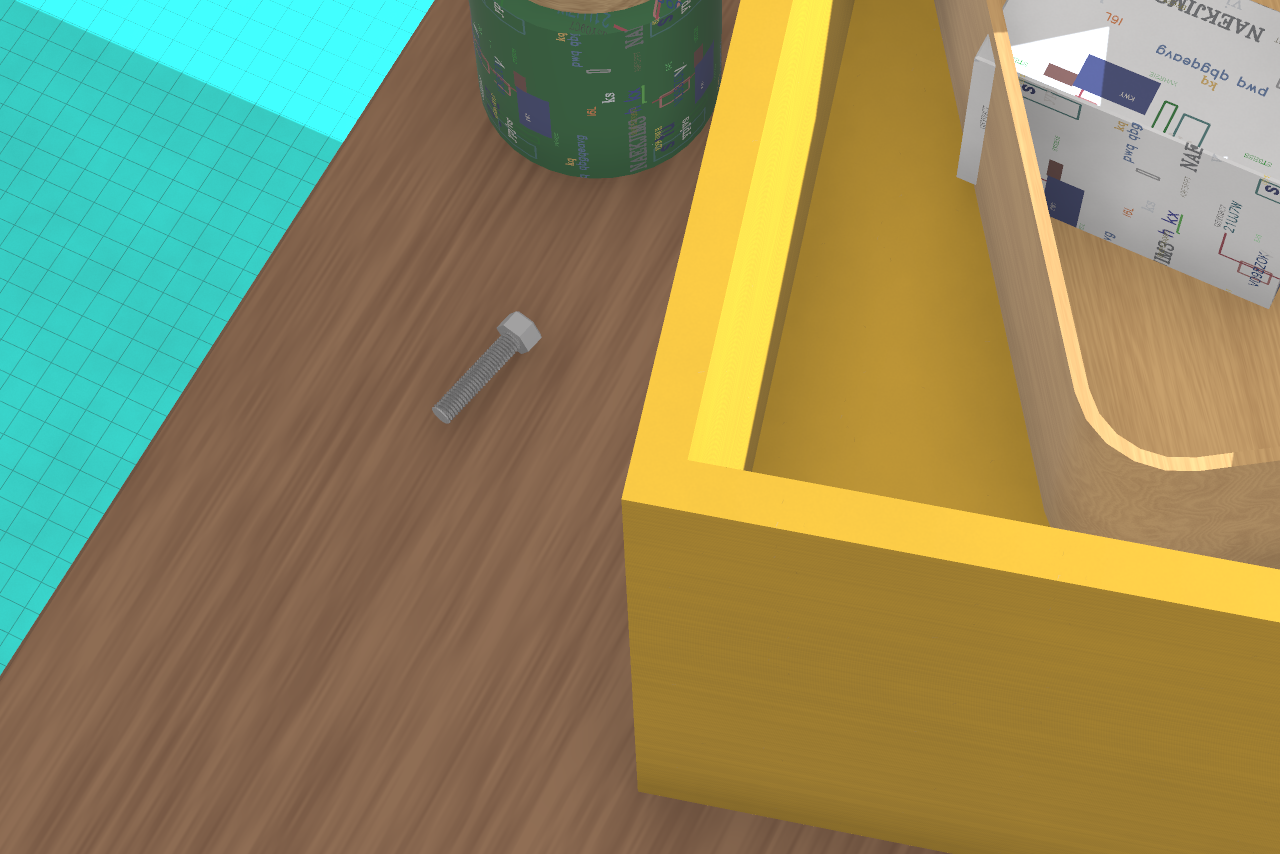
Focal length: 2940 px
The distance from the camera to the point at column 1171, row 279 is 100.1 cm.
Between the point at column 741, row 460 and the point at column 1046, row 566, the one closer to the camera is the point at column 1046, row 566.
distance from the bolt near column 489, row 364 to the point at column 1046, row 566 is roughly 31.0 cm
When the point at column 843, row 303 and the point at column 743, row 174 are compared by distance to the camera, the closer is the point at column 743, row 174.
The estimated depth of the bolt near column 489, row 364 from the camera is 98.7 cm.
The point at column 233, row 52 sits 185.7 cm from the camera.
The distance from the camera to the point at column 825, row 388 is 98.8 cm.
